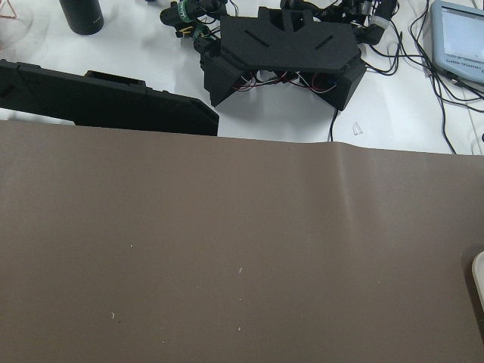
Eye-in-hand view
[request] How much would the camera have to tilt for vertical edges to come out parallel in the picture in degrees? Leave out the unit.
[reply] 65
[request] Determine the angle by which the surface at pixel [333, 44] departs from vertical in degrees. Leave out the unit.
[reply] 86
